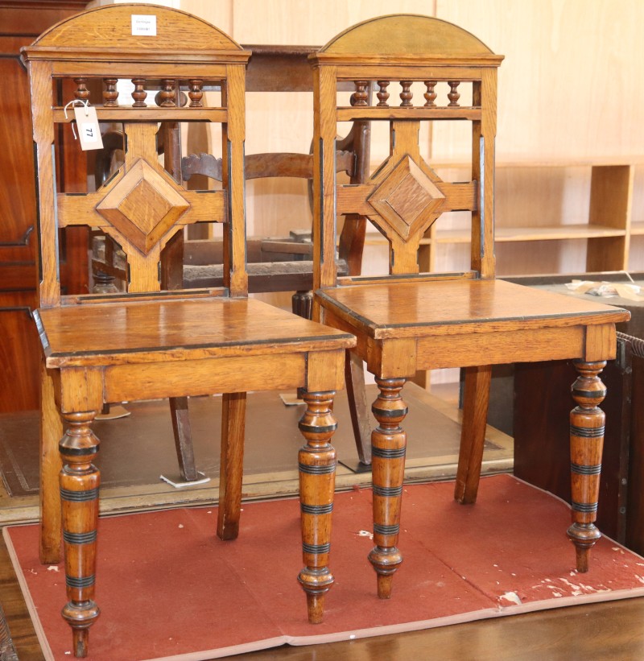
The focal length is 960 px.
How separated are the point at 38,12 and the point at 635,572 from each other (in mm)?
2224

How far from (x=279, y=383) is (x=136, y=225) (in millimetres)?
530

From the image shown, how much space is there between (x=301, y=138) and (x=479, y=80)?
6.31 ft

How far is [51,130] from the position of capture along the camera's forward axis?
6.11 ft

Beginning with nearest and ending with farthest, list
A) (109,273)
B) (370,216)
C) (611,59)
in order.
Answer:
1. (370,216)
2. (109,273)
3. (611,59)

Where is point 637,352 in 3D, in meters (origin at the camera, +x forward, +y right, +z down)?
(1.96, 0.65, 0.04)

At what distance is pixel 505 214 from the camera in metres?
4.37

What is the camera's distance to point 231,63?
1945mm

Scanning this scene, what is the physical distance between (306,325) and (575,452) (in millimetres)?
587

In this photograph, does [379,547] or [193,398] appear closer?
[379,547]

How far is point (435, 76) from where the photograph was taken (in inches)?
82.7

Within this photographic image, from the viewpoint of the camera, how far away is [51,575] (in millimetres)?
1897

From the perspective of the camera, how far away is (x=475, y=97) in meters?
2.15

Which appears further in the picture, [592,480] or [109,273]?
[109,273]

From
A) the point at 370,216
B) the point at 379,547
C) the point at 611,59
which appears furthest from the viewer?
the point at 611,59

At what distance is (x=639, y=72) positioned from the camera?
14.4 ft

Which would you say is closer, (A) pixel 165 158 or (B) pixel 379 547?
(B) pixel 379 547

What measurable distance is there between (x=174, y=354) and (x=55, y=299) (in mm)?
463

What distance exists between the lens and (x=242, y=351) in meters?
1.55

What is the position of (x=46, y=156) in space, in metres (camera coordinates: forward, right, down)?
(1.86, -0.53, -0.34)

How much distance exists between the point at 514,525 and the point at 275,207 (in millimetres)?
2188

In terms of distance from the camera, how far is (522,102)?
13.9ft

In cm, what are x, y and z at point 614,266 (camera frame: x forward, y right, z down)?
(414, 126, -28)
